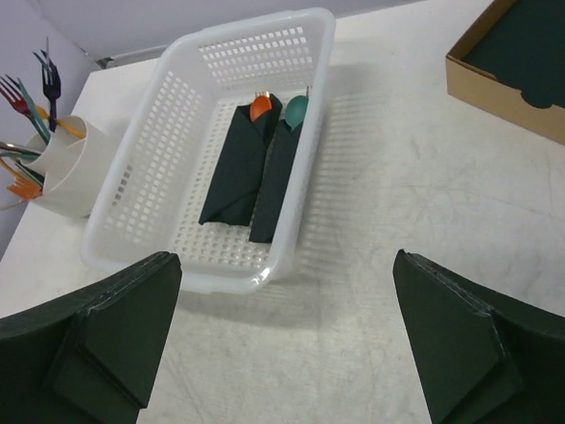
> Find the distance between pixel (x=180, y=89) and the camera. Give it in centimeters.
~55.5 centimeters
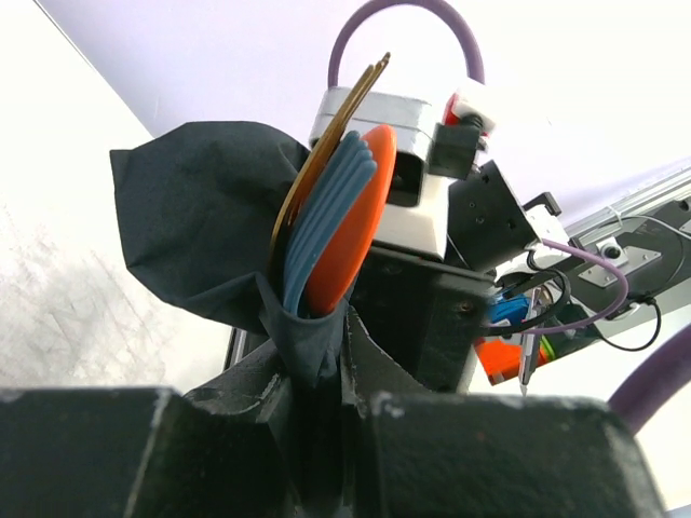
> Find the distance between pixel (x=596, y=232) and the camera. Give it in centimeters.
~78.3 centimeters
